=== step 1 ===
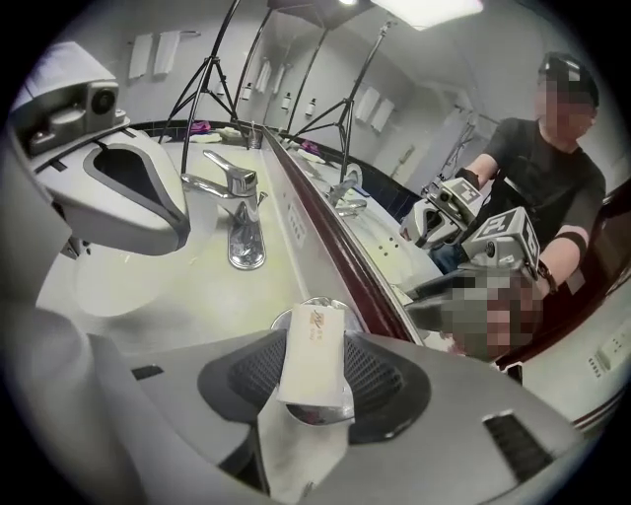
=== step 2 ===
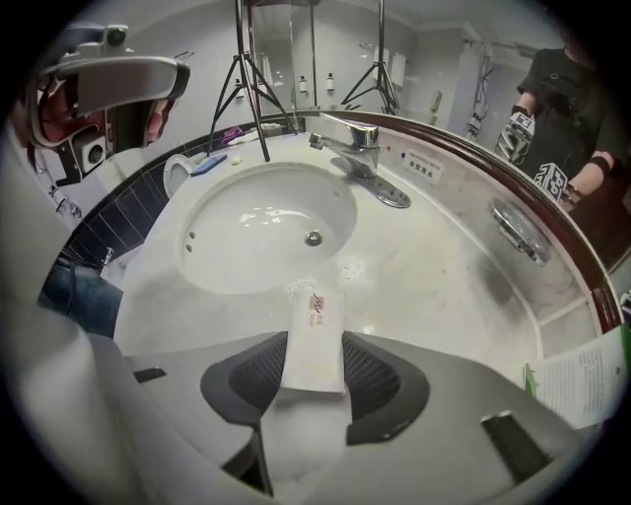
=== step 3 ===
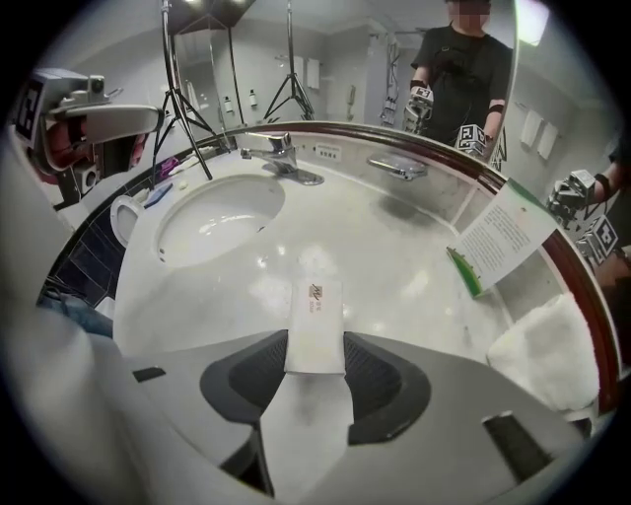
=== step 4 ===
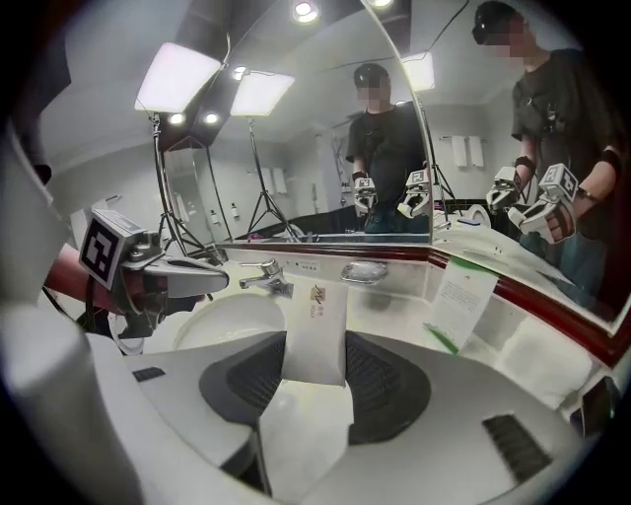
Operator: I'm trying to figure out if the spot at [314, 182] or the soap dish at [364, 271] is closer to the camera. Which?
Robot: The soap dish at [364, 271].
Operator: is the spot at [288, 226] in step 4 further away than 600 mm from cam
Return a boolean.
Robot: True
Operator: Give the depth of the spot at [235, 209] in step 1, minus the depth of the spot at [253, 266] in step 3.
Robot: 77 mm.
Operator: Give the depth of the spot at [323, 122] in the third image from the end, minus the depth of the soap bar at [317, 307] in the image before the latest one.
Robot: 444 mm.
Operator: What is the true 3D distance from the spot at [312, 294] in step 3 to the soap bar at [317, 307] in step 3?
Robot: 11 mm.
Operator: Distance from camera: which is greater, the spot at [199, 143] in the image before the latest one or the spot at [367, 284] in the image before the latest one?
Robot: The spot at [199, 143] in the image before the latest one.
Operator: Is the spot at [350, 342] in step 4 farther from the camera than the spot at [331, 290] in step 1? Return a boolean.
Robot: False
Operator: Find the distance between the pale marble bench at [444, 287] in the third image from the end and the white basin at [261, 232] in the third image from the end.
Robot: 407 mm.
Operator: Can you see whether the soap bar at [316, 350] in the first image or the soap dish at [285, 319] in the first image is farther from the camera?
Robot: The soap dish.
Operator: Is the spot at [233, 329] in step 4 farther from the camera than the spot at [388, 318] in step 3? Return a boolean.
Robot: True
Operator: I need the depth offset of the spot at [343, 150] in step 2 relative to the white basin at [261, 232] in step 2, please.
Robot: -141 mm.
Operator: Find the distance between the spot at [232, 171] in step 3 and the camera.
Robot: 478 mm.
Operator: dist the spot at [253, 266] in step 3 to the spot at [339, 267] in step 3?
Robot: 113 mm.
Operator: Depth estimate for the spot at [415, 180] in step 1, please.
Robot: 1461 mm.
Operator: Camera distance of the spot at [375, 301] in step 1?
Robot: 120 mm.
